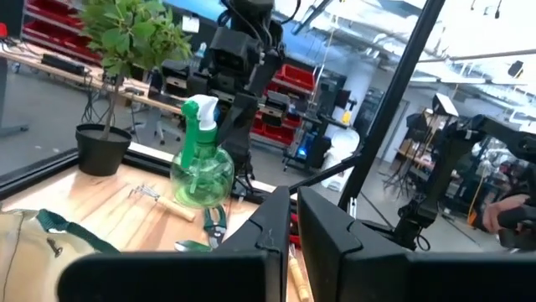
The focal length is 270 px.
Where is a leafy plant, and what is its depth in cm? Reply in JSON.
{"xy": [135, 33], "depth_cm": 53.5}
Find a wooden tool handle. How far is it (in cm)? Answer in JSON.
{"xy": [300, 284], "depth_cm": 50.2}
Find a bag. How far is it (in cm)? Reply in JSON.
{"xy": [45, 242], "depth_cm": 26.7}
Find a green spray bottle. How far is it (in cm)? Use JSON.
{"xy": [202, 164], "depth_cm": 35.4}
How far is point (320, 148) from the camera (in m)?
4.346
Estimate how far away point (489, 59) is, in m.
4.423
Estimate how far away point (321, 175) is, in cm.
78.9
